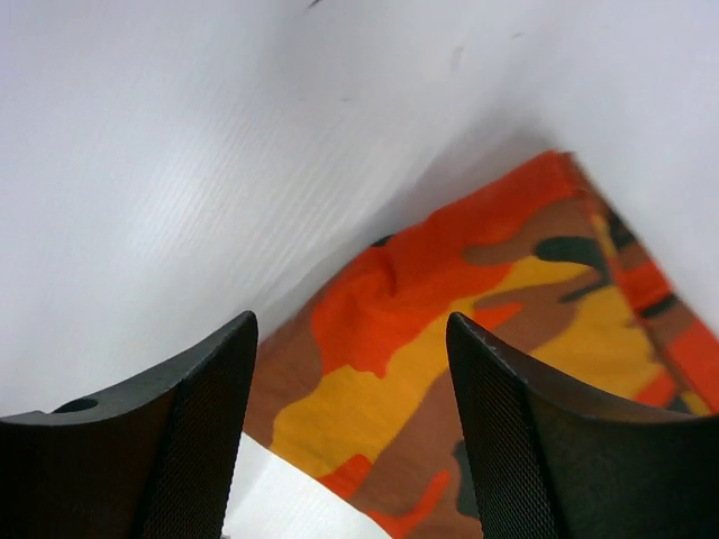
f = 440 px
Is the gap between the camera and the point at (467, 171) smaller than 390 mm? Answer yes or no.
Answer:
yes
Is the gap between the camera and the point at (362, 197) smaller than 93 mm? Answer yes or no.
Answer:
no
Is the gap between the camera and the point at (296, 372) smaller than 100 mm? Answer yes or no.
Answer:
no
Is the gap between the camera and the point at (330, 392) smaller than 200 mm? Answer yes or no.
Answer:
no
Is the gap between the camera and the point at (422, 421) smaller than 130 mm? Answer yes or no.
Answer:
no
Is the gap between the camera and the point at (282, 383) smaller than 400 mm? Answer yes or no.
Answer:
yes
